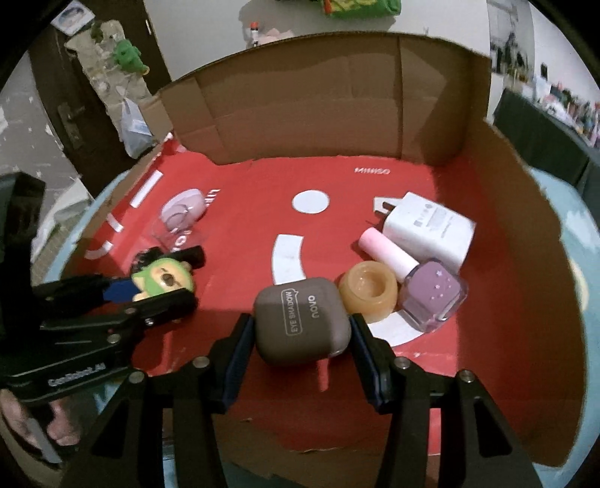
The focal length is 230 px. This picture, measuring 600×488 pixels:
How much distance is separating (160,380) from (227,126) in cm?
26.8

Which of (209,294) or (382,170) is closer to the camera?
(209,294)

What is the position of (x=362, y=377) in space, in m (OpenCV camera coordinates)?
(0.027, 0.051, 0.089)

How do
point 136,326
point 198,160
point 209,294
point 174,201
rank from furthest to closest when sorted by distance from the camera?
point 198,160 → point 174,201 → point 209,294 → point 136,326

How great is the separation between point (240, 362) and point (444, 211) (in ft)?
0.514

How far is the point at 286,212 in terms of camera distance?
19.9 cm

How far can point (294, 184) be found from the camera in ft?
0.728

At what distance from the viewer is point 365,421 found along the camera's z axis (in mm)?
97

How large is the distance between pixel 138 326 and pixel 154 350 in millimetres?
53

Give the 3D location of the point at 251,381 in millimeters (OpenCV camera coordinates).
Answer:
(-29, 71, 121)

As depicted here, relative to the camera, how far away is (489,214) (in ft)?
0.420

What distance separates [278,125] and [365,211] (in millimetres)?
139

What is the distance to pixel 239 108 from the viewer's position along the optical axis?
0.211 m

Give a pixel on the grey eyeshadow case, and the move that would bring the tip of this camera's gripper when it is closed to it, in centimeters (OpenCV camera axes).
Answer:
(300, 318), offset (-0.1, -0.8, -1.8)

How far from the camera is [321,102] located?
18.9cm

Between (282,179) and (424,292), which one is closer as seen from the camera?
(424,292)

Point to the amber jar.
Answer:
[368, 294]

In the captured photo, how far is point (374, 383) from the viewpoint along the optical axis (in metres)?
0.072

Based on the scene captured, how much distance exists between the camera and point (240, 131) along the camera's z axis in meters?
0.236
